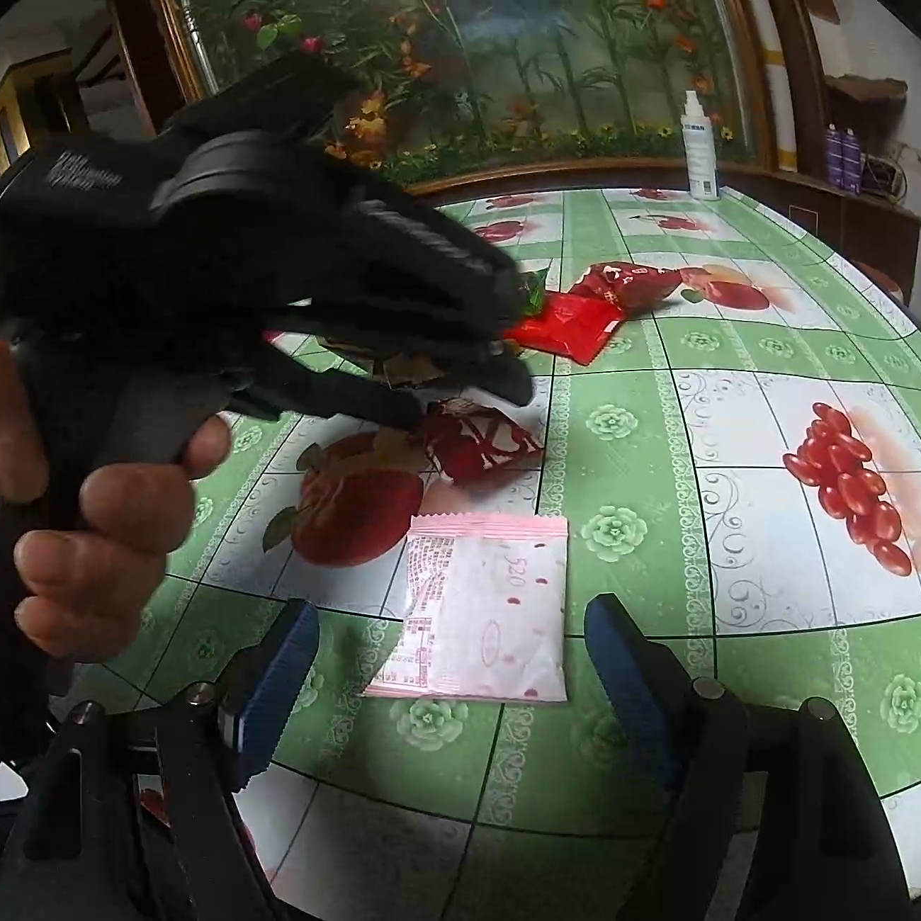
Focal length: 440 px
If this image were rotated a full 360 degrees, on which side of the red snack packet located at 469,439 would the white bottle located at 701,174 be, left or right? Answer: right
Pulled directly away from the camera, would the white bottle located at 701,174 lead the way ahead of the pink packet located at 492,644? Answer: yes
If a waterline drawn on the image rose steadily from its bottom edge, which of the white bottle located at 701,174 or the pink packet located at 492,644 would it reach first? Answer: the pink packet
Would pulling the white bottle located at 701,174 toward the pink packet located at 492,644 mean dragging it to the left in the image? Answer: yes
